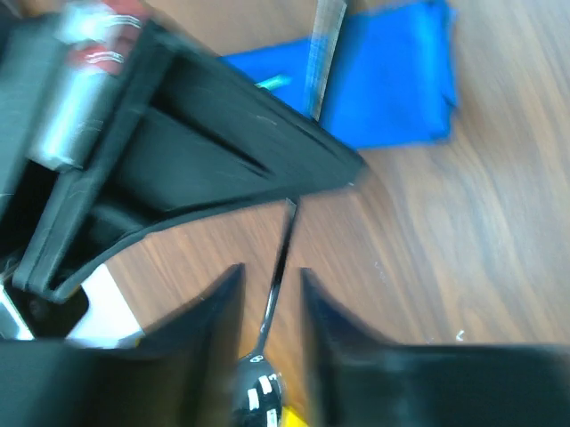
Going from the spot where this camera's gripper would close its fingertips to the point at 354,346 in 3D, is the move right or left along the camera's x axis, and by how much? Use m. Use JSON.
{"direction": "right", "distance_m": 0.021}

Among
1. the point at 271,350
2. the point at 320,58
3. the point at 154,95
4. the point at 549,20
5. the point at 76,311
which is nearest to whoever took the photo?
the point at 154,95

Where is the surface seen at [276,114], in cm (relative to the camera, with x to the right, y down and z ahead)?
(-0.5, -3.4, 11.6)

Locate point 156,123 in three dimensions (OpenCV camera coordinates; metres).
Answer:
(-0.042, -0.029, 0.108)

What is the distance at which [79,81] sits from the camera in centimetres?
8.8

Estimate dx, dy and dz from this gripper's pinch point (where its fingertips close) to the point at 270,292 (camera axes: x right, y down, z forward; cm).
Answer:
(-1.4, 5.9, 23.2)

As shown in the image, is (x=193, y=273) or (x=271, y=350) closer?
(x=271, y=350)

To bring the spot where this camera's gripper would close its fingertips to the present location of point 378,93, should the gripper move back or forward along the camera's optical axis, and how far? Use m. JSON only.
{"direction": "forward", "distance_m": 0.078}

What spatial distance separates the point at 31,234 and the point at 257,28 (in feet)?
0.786

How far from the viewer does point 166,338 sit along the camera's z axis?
0.238 feet

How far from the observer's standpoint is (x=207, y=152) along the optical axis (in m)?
0.117

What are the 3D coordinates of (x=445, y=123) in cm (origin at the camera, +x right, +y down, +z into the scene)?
(9.5, -5.7, 21.2)

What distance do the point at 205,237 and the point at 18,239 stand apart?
0.302 metres

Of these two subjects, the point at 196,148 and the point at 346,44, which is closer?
the point at 196,148

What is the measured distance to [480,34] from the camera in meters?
0.206

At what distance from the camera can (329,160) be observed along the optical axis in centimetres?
12.5

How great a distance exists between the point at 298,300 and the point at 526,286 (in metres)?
0.203

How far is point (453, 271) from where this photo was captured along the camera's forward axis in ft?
0.869

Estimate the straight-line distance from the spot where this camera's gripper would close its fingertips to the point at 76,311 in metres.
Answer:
0.101

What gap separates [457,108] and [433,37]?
52 mm

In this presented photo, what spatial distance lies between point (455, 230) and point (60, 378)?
264 millimetres

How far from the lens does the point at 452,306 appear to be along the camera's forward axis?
27.5 centimetres

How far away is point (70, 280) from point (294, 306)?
274mm

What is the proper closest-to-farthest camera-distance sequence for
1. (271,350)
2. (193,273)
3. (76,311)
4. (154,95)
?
(154,95)
(76,311)
(271,350)
(193,273)

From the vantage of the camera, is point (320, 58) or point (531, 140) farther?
point (320, 58)

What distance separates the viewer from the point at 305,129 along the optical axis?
11.9 centimetres

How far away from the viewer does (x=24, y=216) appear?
4.10 inches
